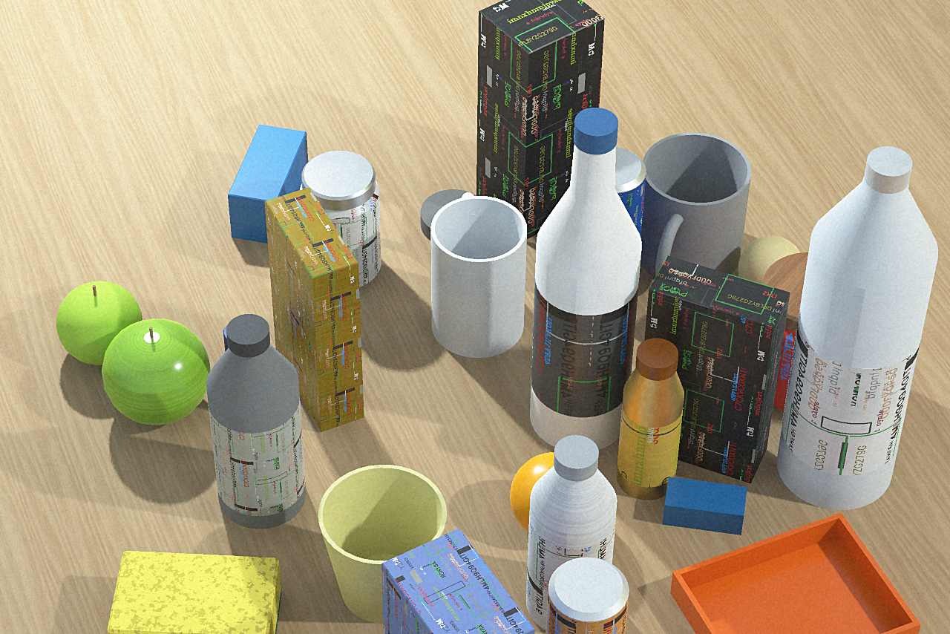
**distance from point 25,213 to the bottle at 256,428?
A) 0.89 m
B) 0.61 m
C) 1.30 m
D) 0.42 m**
D

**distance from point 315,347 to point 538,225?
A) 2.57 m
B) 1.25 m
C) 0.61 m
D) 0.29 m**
D

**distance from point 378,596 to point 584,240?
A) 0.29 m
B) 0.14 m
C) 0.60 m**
A

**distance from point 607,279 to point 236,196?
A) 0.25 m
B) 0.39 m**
B

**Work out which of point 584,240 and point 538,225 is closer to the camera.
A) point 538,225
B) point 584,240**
B

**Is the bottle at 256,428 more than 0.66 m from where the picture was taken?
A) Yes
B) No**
A

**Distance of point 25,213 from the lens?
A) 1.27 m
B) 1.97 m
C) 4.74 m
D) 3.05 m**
B

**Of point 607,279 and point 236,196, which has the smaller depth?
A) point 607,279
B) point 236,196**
A

